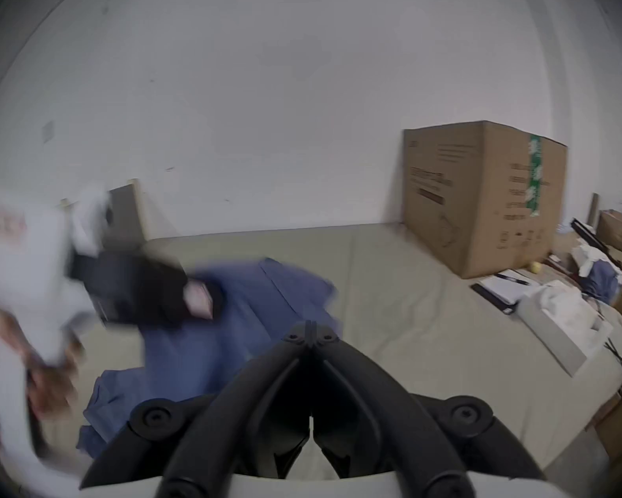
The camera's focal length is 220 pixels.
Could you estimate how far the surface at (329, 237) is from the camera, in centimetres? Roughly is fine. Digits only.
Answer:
101
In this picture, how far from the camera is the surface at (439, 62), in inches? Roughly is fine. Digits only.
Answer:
31
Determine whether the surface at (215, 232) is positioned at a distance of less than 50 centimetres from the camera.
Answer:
no
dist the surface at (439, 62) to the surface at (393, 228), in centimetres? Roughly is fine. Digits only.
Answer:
97
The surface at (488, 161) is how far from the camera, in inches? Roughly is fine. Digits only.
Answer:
18
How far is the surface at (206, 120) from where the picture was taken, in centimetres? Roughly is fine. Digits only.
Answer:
92
